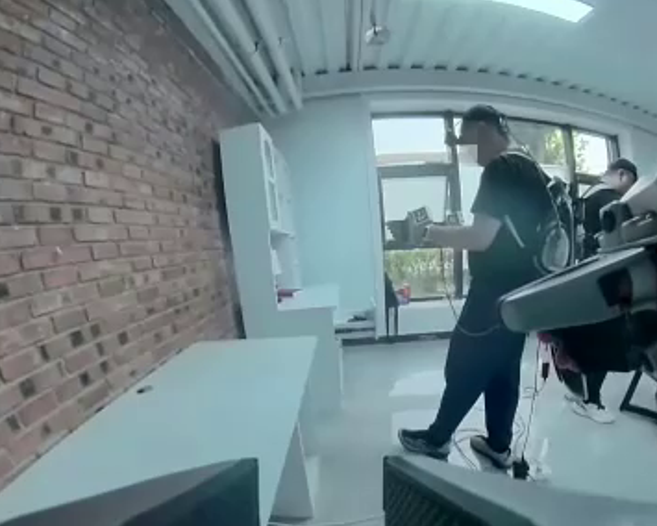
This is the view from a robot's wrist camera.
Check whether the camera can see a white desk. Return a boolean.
true
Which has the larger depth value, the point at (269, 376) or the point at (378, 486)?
the point at (378, 486)
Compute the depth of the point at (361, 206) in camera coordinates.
278.6 cm
